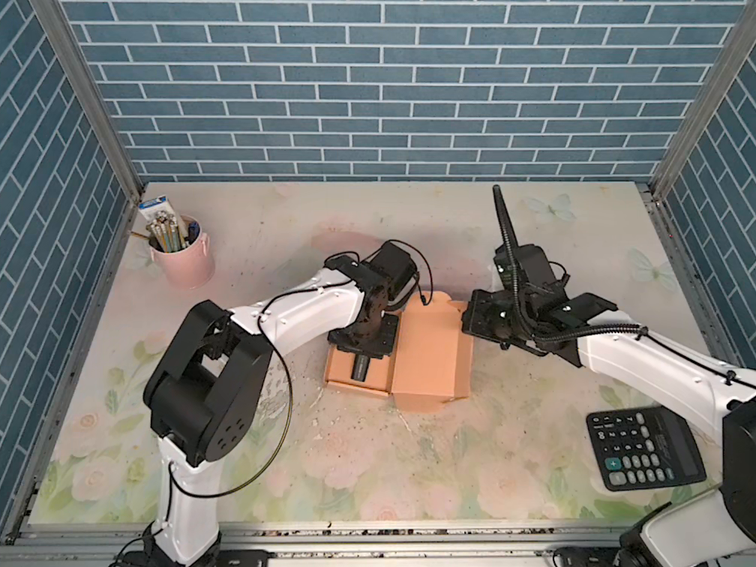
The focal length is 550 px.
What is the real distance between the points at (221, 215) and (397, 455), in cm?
61.8
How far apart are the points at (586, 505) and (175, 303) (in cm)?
77.7
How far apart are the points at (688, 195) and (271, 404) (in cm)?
95.4
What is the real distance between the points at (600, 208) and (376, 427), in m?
0.703
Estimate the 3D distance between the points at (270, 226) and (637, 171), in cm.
82.8
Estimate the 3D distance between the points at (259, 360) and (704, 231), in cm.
99.9
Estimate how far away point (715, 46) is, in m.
1.015
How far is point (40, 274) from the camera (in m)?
0.930
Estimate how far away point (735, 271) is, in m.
1.026
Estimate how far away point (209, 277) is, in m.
1.078
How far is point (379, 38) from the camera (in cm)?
99.6
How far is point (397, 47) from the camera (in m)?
1.007
